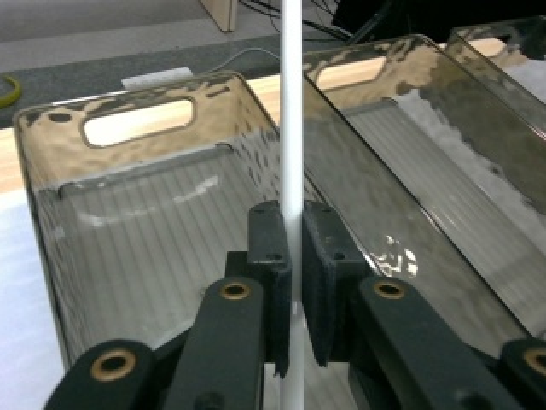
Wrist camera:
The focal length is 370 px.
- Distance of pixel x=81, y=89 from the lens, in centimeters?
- 131.6 centimeters
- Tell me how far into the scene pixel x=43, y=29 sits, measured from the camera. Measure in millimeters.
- 1490 millimeters
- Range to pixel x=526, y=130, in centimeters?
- 30.6 centimeters
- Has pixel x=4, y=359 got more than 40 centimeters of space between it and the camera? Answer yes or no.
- No
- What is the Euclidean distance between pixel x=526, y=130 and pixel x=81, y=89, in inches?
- 55.2 inches
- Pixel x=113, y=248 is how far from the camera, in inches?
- 10.2 inches
